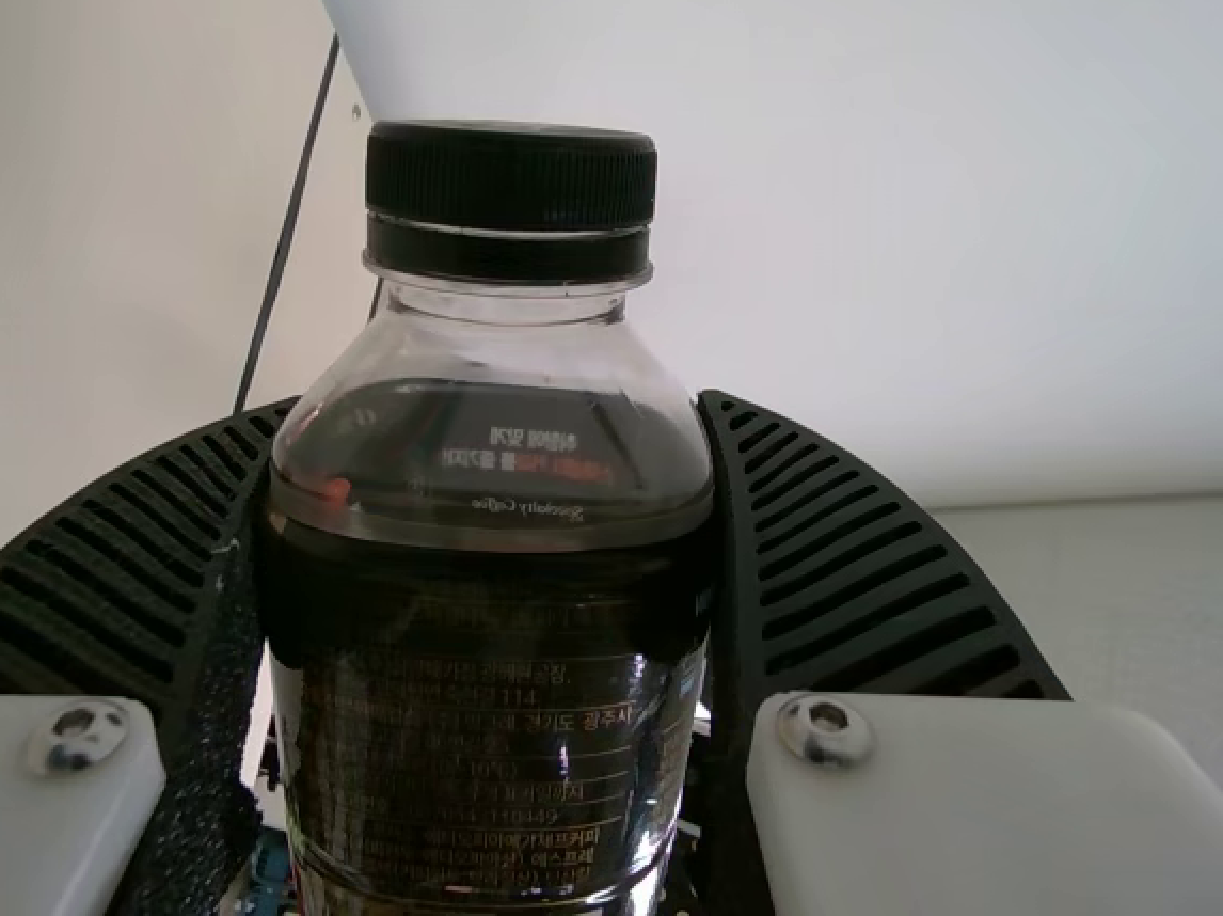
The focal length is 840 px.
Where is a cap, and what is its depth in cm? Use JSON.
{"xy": [494, 201], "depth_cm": 9.8}
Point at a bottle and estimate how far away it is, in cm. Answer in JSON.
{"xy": [485, 564], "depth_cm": 9.0}
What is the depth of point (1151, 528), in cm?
121.3
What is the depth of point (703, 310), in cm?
95.0
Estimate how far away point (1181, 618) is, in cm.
115.4
